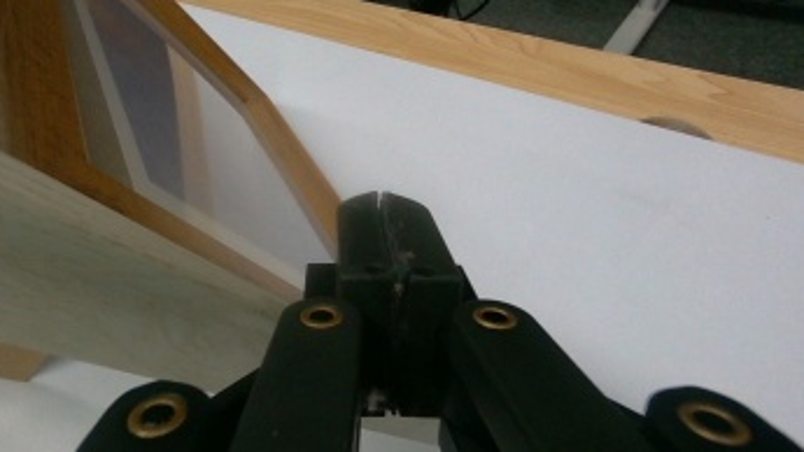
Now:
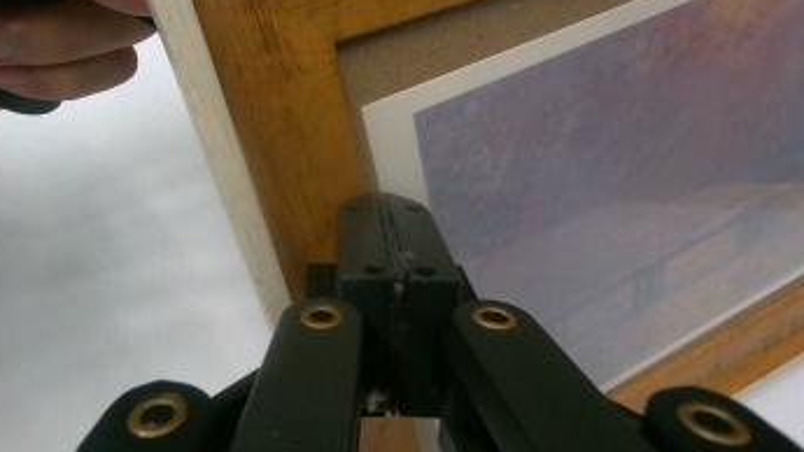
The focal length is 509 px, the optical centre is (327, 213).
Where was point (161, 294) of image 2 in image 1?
out of view
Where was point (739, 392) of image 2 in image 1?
hidden
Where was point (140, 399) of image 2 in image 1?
on the gripper
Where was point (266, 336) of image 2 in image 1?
[53, 400]
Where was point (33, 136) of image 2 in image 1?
out of view
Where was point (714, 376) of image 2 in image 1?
hidden
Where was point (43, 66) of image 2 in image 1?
out of view
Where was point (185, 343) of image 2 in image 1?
out of view
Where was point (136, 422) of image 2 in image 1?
on the gripper
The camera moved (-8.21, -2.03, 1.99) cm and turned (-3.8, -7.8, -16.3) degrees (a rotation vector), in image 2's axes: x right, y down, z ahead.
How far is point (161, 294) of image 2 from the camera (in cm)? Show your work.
In image 1: out of view, so can't triangulate
Depth by eye: about 24.8 cm
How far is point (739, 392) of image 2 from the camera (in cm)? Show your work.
In image 1: hidden, so can't triangulate
Depth by eye: about 20.4 cm
